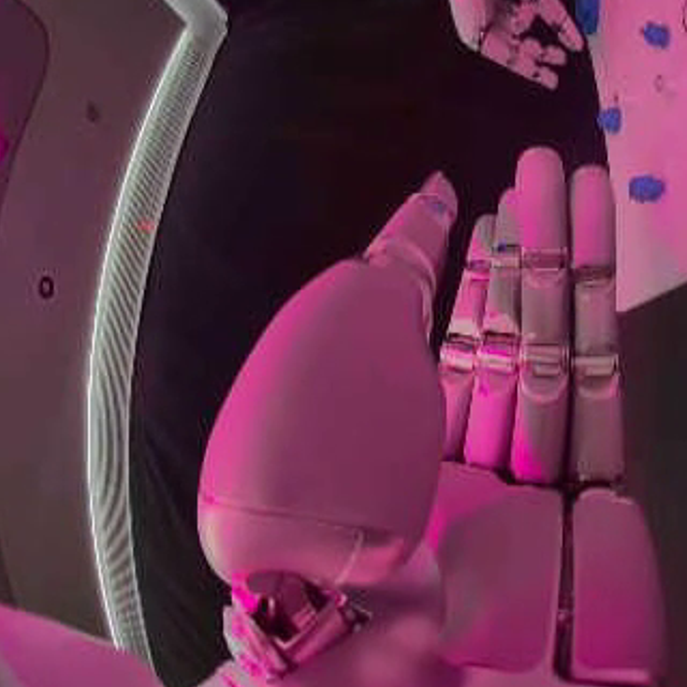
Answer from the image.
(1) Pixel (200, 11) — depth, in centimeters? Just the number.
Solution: 121.2
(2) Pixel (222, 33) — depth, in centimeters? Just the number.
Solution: 134.3
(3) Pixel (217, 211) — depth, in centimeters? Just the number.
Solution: 111.6
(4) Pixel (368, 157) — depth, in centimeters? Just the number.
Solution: 89.2
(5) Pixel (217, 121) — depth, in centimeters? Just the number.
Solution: 121.7
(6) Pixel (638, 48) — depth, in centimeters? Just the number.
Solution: 9.4
